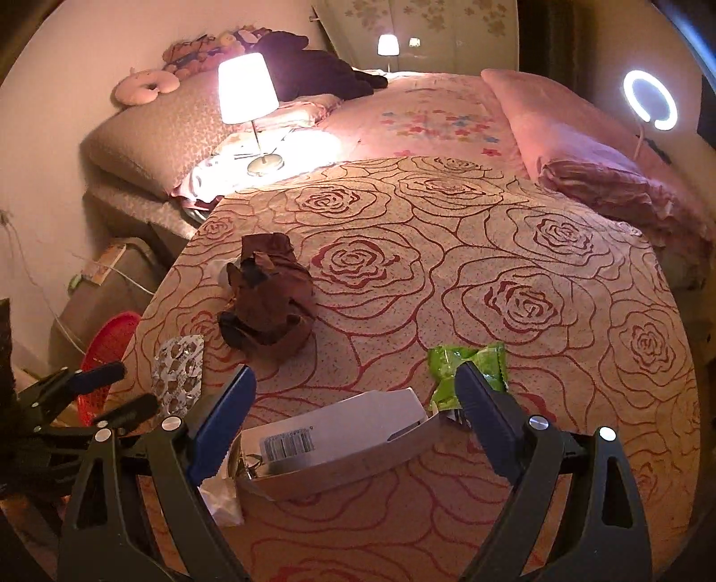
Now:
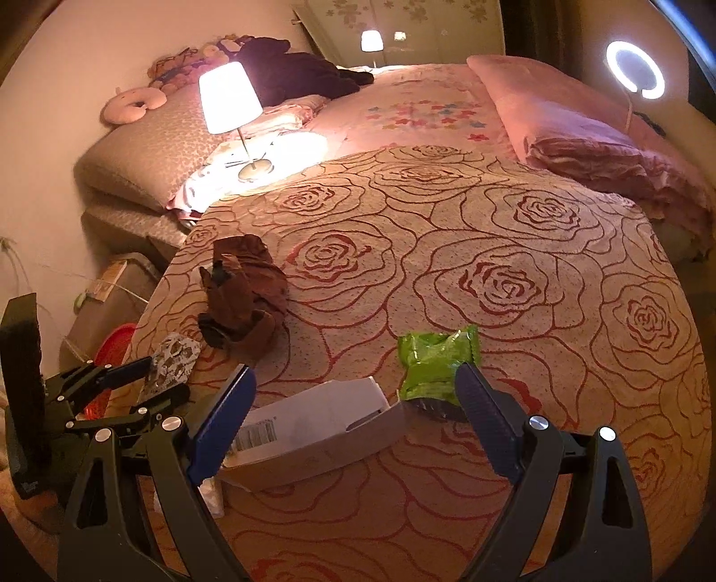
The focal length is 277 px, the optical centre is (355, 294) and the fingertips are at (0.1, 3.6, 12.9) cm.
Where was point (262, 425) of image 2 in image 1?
[297, 435]
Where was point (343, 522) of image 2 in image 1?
[369, 529]
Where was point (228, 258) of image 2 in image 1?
[260, 256]
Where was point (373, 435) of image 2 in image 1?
[409, 445]
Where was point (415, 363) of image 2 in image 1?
[448, 376]
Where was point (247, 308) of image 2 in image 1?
[283, 311]
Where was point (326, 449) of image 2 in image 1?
[363, 460]
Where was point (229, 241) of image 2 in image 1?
[260, 238]
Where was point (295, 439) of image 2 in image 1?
[333, 449]
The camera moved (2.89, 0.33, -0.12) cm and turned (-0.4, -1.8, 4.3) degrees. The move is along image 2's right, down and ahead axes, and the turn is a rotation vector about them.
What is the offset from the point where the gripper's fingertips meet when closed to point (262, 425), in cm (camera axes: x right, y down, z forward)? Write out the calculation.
Match in image 1: (297, 435)
Lens distortion: too large to triangulate
Depth ≈ 12.8 cm
Right of the camera ≈ -4.9 cm
Down from the camera ≈ 6.9 cm
Offset = (right, down, depth) - fingertips = (-4.9, 6.9, 12.8) - (0.1, 3.6, 12.9) = (-5.0, 3.3, -0.1) cm
Between the fingers? no
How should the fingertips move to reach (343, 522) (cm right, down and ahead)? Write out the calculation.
Match in image 1: (369, 529)
Lens distortion: too large to triangulate
Depth ≈ 11.6 cm
Right of the camera ≈ -0.7 cm
Down from the camera ≈ 12.8 cm
Offset = (right, down, depth) - fingertips = (-0.7, 12.8, 11.6) - (0.1, 3.6, 12.9) = (-0.8, 9.2, -1.3) cm
Between the fingers? no
